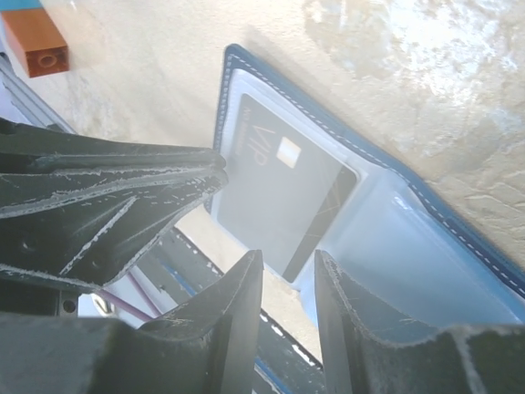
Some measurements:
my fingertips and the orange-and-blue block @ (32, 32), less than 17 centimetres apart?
nope
